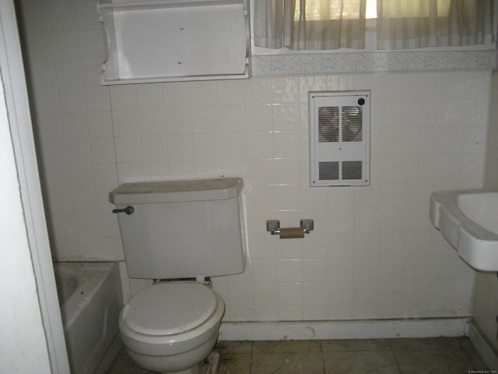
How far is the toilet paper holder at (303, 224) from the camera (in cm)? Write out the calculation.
Opposite edges: (266, 227), (314, 226)
Physical size: about 23.1 cm
Size in pixels = sqrt((314 - 266)^2 + (227 - 226)^2) = 48 px
Focal length: about 380 px
Depth = focal length * physical size / size in pixels = 380 * 23.1 / 48 = 182.9 cm
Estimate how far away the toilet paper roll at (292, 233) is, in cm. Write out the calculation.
Opposite edges: (279, 233), (304, 232)
Physical size: about 12.1 cm
Size in pixels = sqrt((304 - 279)^2 + (233 - 232)^2) = 25 px
Depth = focal length * physical size / size in pixels = 380 * 12.1 / 25 = 183.9 cm
